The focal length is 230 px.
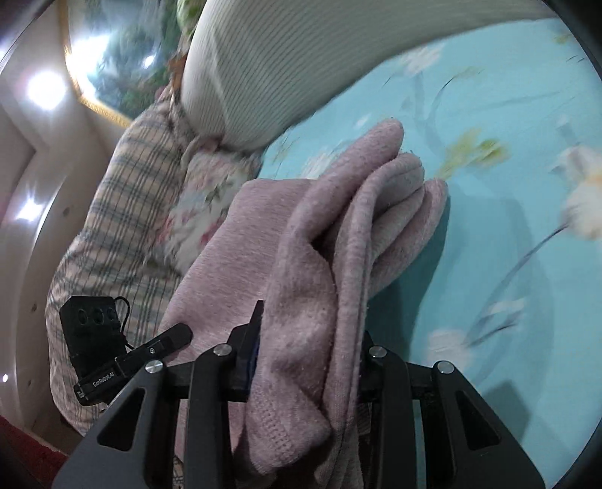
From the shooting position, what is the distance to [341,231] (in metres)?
0.091

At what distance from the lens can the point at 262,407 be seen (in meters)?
0.060

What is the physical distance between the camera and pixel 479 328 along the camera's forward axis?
101 millimetres

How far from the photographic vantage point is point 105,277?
0.446 m

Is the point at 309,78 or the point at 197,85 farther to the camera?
the point at 197,85

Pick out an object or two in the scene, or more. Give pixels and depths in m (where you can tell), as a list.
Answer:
- plaid cloth (124, 210): 0.496 m
- garment (338, 240): 0.091 m
- floral quilt (203, 210): 0.579 m
- sheet (507, 263)

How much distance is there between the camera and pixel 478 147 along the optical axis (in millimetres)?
139

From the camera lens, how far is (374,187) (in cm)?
9.1

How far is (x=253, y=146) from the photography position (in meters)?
0.616

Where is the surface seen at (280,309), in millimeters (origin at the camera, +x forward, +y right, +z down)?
(83, -7, 23)

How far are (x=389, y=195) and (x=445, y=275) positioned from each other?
0.082m

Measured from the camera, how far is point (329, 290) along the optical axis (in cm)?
8.5

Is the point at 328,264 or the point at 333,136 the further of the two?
the point at 333,136

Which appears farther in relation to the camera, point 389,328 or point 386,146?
point 389,328

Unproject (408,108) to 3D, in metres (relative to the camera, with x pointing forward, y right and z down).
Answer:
(0.213, 0.126, -0.163)

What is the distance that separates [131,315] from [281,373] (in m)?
0.630

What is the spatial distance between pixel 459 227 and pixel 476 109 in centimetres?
12.6

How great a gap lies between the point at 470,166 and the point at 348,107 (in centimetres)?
23.9
